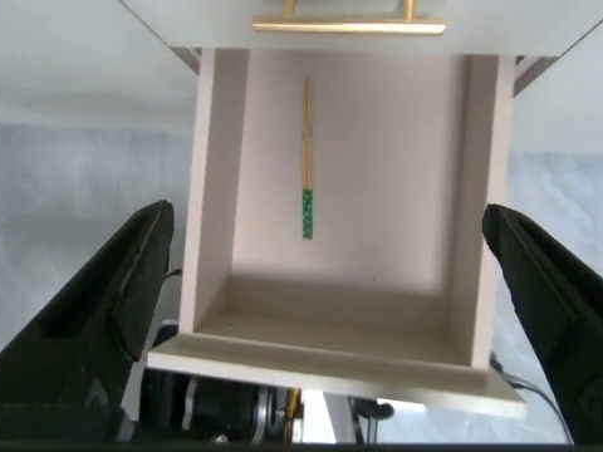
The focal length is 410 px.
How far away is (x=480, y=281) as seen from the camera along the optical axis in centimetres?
43.4

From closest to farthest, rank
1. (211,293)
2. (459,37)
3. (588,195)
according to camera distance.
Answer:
(459,37)
(211,293)
(588,195)

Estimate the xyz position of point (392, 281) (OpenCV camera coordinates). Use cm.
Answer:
(12.7, 7.8, 57.7)

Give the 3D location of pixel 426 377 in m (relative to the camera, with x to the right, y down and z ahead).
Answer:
(0.132, 0.160, 0.433)

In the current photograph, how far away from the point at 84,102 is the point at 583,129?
813 millimetres

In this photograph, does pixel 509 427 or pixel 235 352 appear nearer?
pixel 235 352

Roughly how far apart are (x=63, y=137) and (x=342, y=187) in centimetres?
85.0

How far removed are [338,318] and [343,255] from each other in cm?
9.2

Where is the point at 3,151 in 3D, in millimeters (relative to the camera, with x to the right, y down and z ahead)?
(-803, -202, 1087)

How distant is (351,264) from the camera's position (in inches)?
23.02

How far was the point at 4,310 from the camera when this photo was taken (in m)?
1.12

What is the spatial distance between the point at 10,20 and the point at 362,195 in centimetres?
44.1

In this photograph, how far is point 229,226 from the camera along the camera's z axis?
22.33 inches

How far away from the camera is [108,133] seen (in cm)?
103.5

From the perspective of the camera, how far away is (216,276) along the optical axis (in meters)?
0.54

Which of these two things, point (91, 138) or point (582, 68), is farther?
point (91, 138)

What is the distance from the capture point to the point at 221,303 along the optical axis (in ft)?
1.88

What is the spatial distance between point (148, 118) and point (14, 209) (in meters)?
0.60

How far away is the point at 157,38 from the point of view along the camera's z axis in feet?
1.37

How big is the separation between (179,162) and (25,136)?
1.443 ft

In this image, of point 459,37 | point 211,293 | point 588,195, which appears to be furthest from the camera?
point 588,195

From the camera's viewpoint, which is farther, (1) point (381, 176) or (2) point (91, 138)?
(2) point (91, 138)

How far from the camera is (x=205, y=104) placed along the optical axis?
17.84 inches
